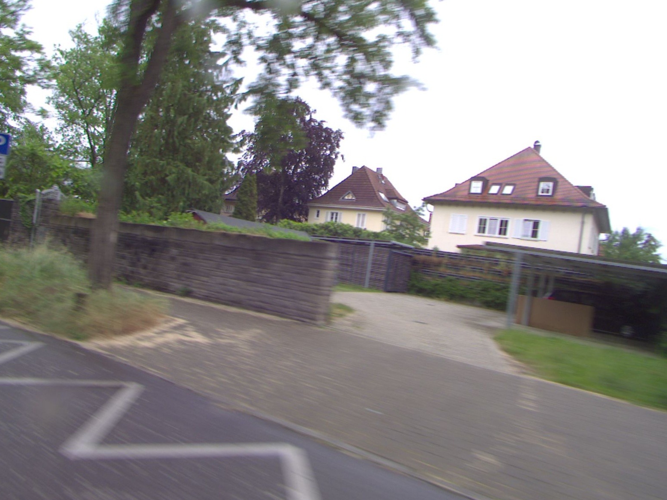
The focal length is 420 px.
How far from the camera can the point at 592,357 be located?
8.91 m

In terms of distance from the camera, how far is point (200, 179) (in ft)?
79.4

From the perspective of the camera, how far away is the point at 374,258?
22021 millimetres

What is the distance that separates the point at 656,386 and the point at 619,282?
14048 millimetres

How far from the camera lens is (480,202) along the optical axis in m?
35.9

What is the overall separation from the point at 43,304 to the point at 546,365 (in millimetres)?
8679

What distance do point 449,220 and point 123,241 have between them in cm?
3092

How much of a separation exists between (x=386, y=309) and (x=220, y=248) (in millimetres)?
6375

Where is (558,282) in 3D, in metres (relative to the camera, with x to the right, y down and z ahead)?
(10.54, 1.51, 20.64)

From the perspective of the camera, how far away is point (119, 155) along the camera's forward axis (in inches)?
275

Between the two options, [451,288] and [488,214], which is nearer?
[451,288]

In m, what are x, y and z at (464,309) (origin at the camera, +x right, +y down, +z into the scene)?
(5.74, 2.55, 19.12)

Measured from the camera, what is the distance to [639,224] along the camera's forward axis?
28018mm

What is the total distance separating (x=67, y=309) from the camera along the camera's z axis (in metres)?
6.08

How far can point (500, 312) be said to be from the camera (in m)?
20.4

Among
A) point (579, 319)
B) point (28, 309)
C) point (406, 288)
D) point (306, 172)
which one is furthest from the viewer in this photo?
point (306, 172)

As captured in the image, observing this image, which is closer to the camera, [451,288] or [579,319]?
[579,319]

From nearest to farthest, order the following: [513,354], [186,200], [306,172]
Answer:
[513,354], [186,200], [306,172]

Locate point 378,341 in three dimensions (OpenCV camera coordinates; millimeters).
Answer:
(842, 1670, 8047)

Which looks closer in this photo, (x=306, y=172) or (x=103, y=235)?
(x=103, y=235)

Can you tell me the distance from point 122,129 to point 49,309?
307 centimetres

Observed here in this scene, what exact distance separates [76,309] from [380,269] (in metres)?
16.9

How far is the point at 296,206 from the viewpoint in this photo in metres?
49.6
